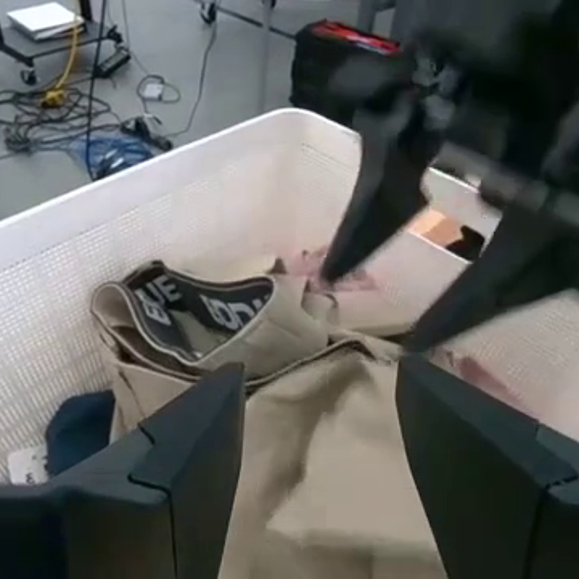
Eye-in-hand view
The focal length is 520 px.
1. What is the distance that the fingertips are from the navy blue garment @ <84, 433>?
298 mm
